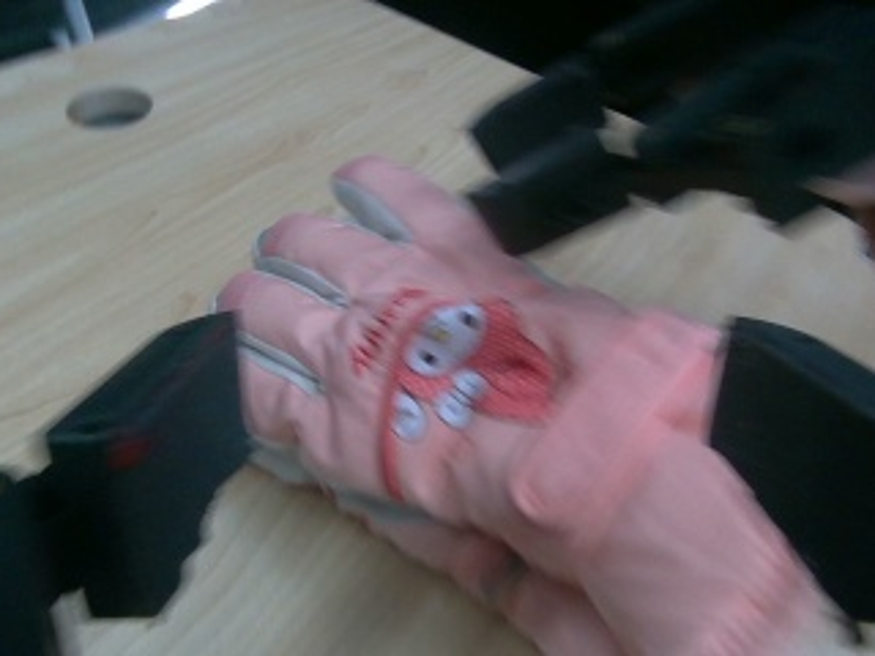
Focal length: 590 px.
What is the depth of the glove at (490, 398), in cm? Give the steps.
Actual span ≈ 18.8 cm
Edges: (258, 246), (808, 608)
Apparent span = √((808 − 258)² + (608 − 246)²) = 658 px
Depth = focal length × actual span ÷ apparent span = 590 × 18.8 ÷ 658 = 16.9 cm
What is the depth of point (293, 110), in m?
0.385
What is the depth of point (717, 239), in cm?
34.4
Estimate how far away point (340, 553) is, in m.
0.207
